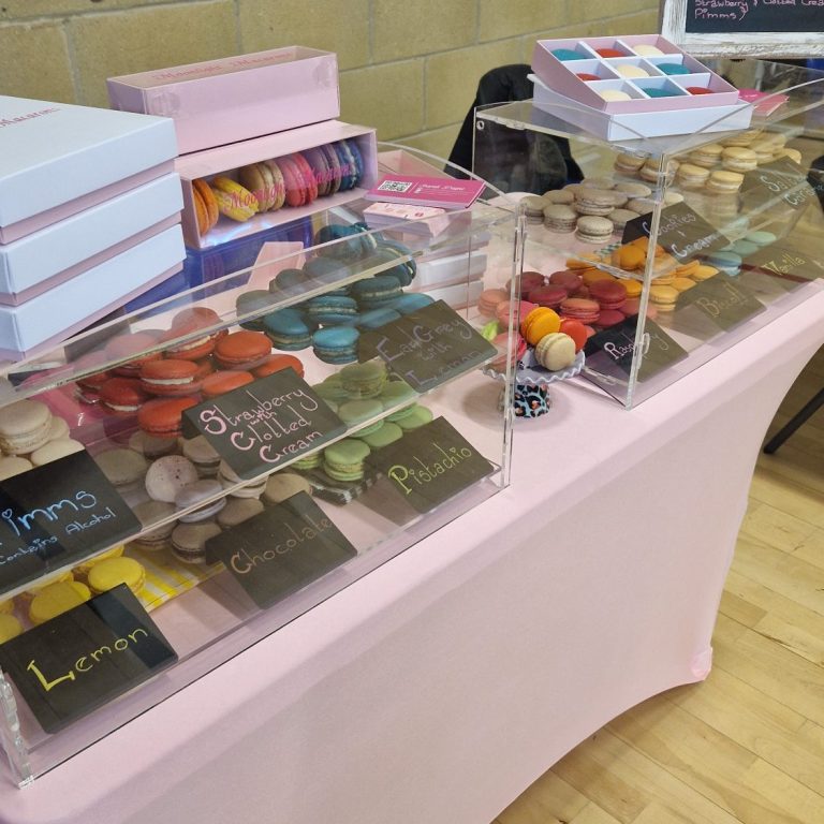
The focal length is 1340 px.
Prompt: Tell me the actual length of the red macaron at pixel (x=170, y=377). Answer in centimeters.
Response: ~4.0 cm.

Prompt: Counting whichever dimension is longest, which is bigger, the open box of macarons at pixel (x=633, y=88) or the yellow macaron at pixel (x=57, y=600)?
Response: The open box of macarons.

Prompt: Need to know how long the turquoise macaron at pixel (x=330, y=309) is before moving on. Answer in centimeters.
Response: ~4.0 cm.

